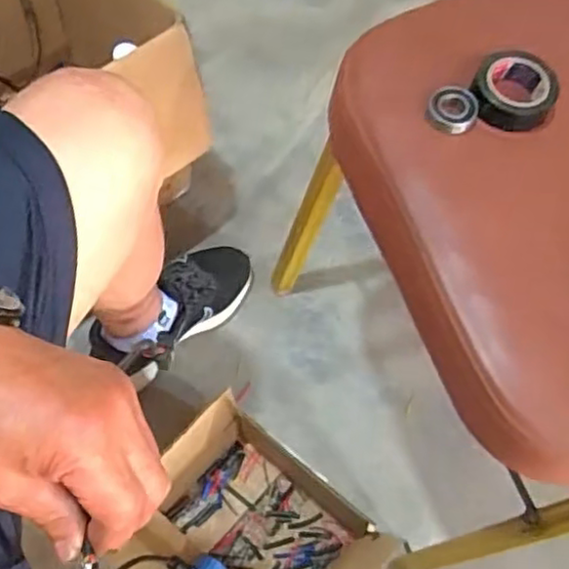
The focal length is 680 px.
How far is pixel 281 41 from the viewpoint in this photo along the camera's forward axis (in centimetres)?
114.6

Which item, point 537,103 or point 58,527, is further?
point 537,103

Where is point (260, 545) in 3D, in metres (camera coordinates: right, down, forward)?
(-0.030, 0.310, 0.770)

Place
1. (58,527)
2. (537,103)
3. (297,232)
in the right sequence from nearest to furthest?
1. (58,527)
2. (537,103)
3. (297,232)

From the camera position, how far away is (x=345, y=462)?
83.5 centimetres

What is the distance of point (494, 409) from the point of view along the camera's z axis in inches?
17.09

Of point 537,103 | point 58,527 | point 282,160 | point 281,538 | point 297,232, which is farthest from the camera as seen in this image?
point 282,160

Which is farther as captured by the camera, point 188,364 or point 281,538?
point 188,364

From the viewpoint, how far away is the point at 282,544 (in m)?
0.774

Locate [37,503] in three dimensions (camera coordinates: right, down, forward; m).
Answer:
(-0.112, 0.100, 0.288)

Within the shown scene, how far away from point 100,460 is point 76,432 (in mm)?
15

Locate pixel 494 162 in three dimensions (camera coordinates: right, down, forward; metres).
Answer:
(0.147, -0.083, 0.516)

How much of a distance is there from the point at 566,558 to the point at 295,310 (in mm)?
460

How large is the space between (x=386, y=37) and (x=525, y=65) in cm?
10.6

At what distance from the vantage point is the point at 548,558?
837 mm

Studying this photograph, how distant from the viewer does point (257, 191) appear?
3.266 feet

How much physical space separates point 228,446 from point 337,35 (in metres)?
0.709

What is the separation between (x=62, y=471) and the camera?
0.872 feet

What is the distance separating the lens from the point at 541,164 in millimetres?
520

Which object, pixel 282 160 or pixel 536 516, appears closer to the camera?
pixel 536 516

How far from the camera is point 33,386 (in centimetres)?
27.8

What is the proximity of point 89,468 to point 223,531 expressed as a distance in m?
0.550

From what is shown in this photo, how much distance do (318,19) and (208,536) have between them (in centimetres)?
85.7
